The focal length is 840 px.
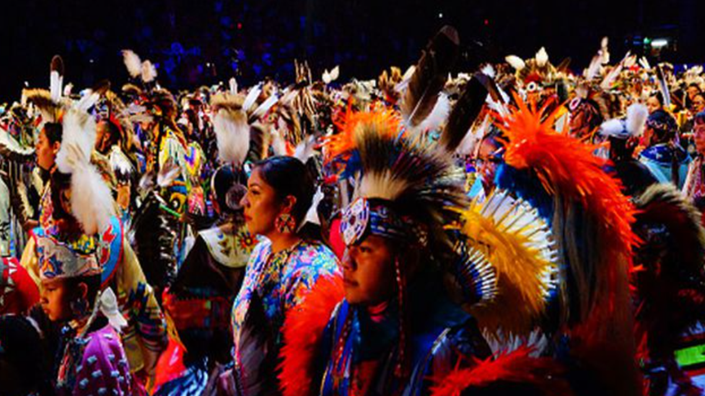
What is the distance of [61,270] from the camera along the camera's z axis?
313cm

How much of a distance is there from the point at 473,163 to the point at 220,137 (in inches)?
60.0

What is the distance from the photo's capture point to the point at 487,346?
6.28 feet

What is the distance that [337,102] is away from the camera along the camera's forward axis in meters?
11.9

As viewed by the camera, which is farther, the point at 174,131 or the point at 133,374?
the point at 174,131

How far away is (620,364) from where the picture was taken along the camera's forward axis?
2.05 meters

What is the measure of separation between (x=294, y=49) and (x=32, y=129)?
16.5 m

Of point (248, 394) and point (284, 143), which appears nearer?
point (248, 394)

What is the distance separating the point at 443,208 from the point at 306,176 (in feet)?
4.26

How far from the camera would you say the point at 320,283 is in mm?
2385

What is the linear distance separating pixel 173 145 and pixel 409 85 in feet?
15.7

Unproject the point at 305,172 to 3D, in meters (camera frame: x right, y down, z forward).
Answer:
(-0.18, -0.10, 3.27)

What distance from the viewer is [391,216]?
2.03 meters

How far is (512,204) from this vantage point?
2025 millimetres

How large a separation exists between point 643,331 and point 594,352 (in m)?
1.31

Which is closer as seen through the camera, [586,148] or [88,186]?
[586,148]

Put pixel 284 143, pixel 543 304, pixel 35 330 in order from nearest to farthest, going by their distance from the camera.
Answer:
pixel 543 304
pixel 35 330
pixel 284 143

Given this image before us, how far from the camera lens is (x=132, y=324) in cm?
404

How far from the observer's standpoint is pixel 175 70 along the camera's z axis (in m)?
19.3

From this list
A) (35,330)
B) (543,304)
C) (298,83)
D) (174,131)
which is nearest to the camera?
(543,304)

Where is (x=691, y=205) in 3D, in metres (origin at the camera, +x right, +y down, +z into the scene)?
(1.42, 0.03, 3.50)

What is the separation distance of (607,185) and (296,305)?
43.9 inches

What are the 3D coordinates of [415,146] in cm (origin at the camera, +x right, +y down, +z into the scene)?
(16, -13, 209)
